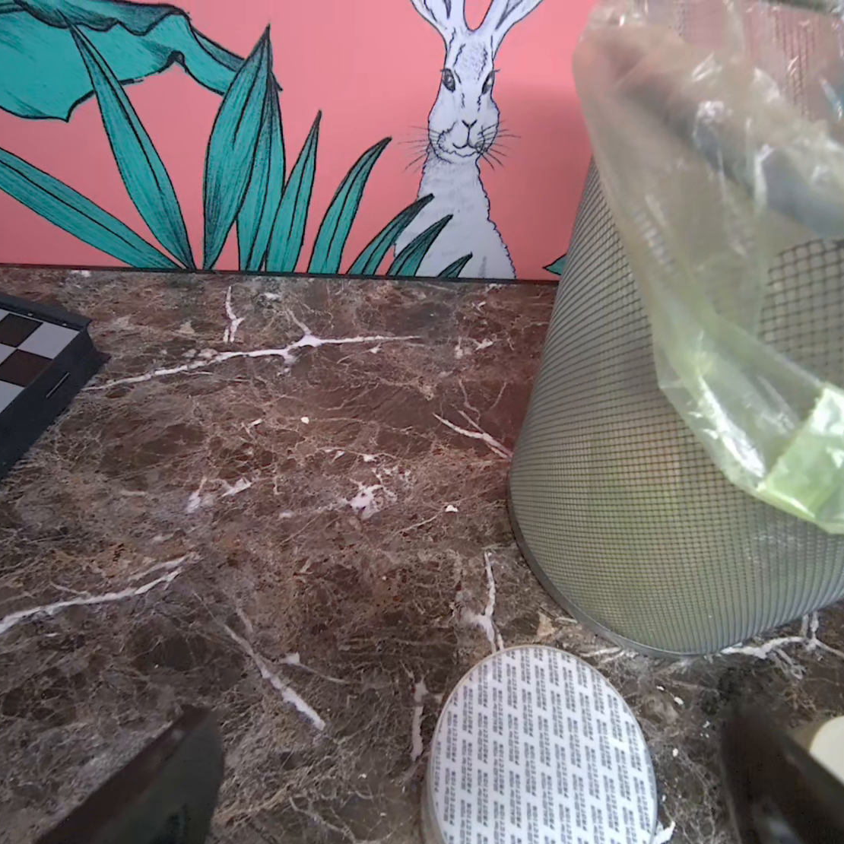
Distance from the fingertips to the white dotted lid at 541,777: 0.110 m.
